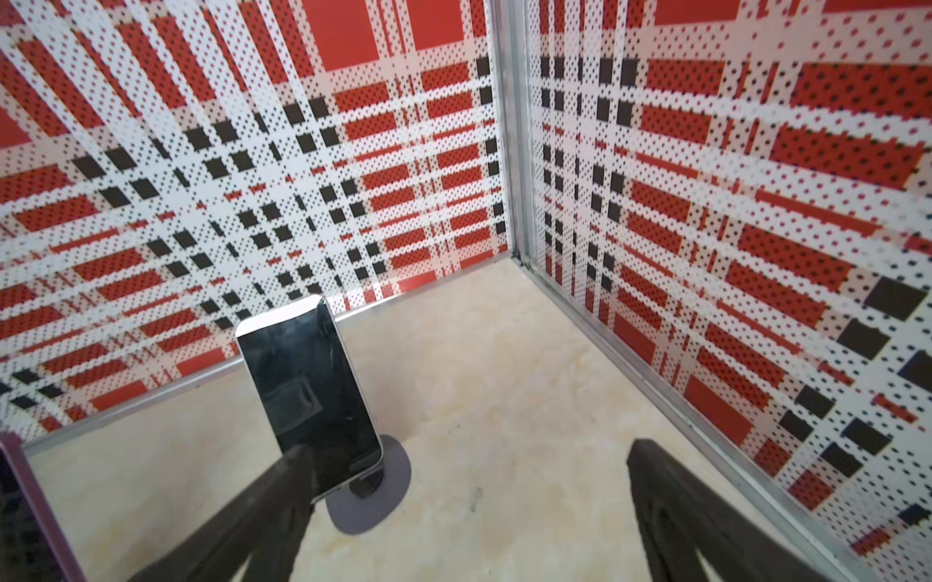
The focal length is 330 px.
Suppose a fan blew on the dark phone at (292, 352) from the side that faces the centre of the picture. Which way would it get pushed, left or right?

left

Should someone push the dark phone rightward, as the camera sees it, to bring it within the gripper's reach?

yes

